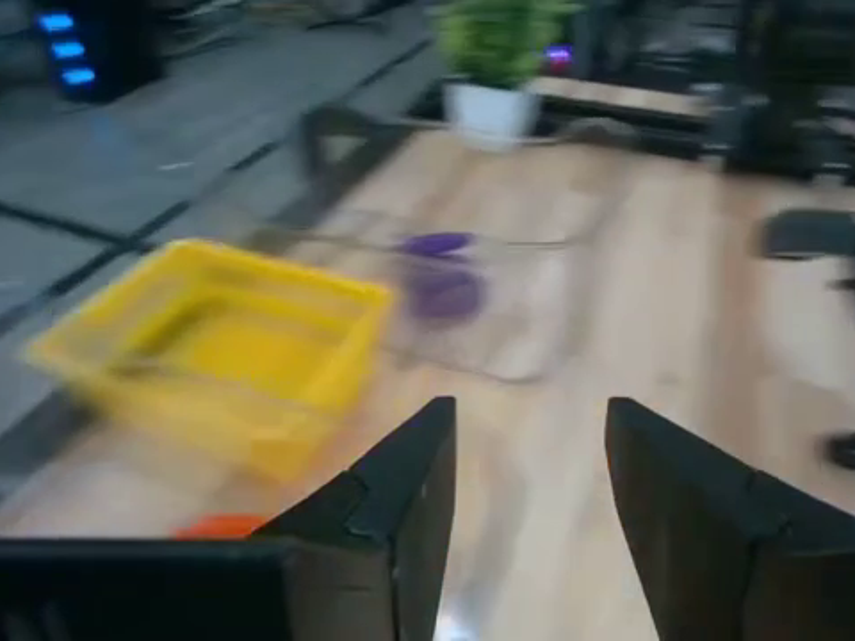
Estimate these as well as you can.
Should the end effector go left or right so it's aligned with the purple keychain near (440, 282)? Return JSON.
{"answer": "left"}

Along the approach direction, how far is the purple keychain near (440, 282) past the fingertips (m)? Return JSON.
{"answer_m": 0.308}

